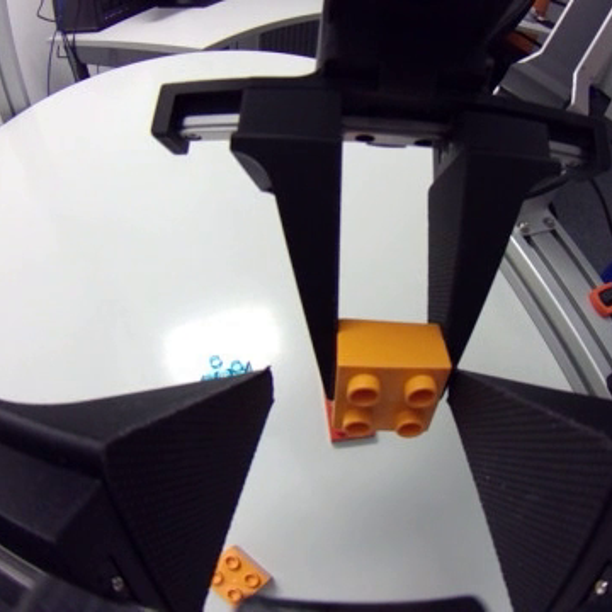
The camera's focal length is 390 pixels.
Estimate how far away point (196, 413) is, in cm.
7.2
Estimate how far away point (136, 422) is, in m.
0.054
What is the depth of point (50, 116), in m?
0.471
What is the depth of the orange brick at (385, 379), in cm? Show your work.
True size ≈ 3.0 cm
Opposite edges: (336, 376), (445, 383)
Size in the image = √((445 − 336)² + (383 − 376)²) = 109 px
Distance from the camera = focal length × true size / size in the image = 390 × 3.0 / 109 = 10.7 cm
